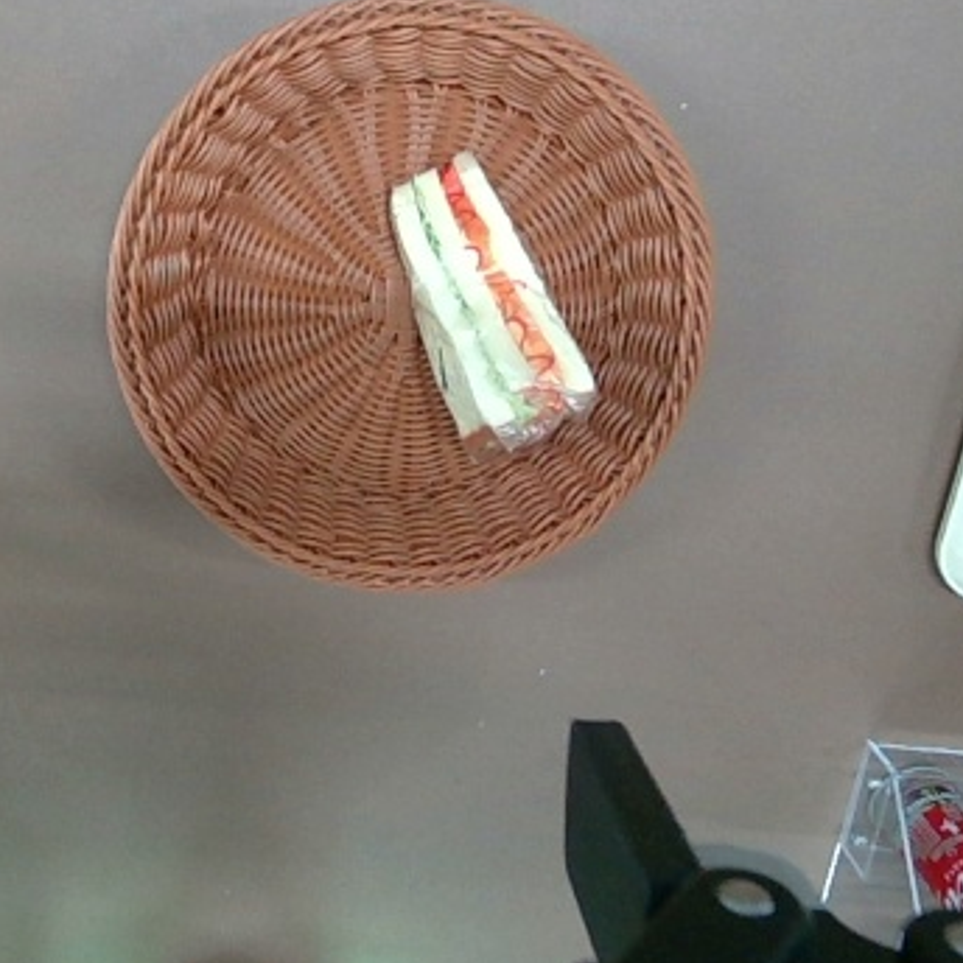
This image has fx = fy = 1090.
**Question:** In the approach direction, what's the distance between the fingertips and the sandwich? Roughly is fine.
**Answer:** about 334 millimeters

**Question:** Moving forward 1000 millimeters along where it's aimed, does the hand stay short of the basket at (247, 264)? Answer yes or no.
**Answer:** no

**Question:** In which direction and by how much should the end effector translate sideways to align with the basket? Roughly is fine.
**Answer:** 32 millimeters left

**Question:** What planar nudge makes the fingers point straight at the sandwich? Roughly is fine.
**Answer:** 82 millimeters right; 35 millimeters up

